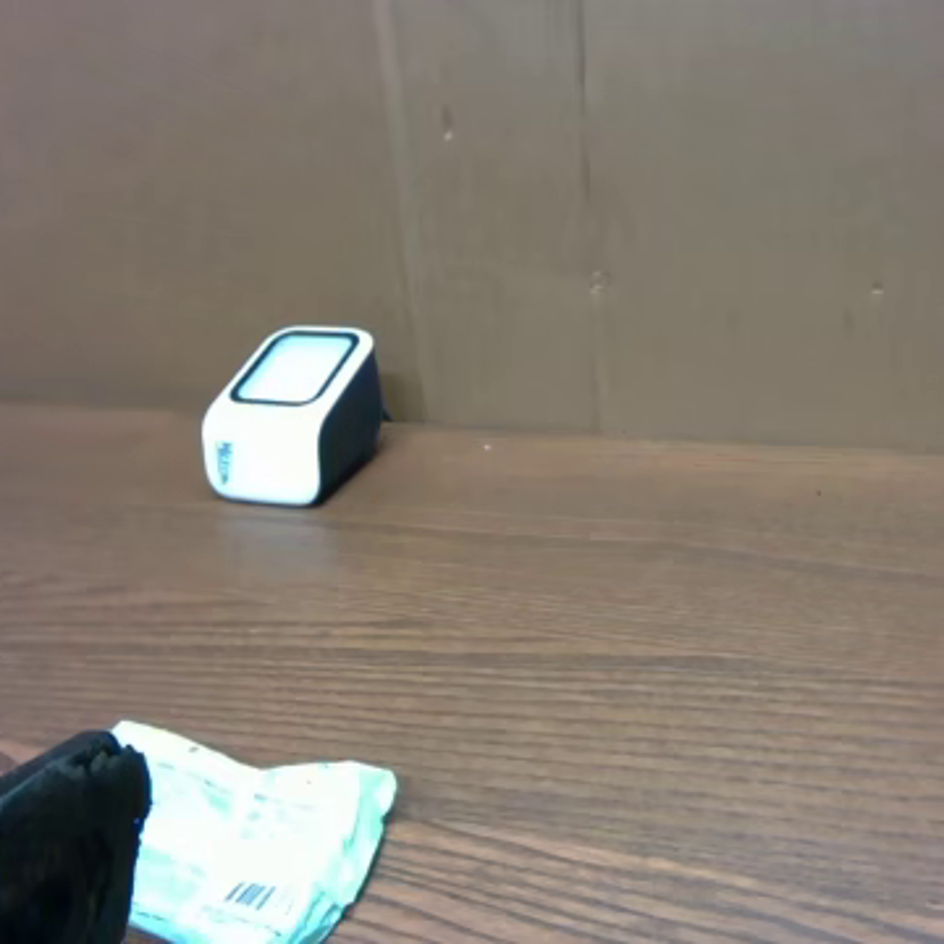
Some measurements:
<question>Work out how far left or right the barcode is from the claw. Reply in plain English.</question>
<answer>With respect to the gripper tips, the lateral displacement of the barcode is 11.1 centimeters left.</answer>
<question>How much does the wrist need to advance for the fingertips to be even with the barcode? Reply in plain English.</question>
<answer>Ignoring sideways offset, the barcode is ahead of the fingertips along the gripper's pointing direction by 12.3 centimeters.</answer>
